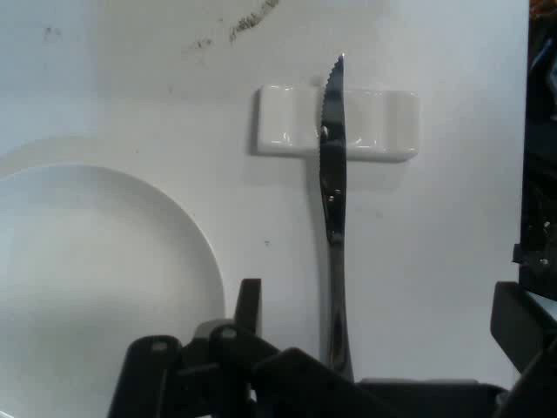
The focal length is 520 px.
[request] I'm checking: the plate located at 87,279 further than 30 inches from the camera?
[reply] no
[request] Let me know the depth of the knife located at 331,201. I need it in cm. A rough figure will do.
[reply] 34 centimeters
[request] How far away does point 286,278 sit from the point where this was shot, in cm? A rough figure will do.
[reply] 34 centimeters
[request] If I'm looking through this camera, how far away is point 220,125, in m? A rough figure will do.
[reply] 0.34 meters
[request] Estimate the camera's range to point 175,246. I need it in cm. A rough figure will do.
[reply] 33 centimeters
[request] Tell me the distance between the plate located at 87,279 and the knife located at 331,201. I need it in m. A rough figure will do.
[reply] 0.16 meters
